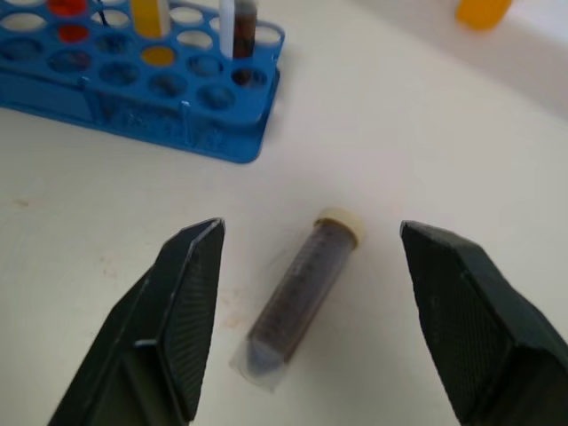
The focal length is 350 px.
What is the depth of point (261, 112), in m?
0.257
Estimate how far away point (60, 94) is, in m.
0.252
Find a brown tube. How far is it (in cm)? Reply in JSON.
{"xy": [302, 292], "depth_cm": 19.9}
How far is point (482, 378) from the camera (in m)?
0.063
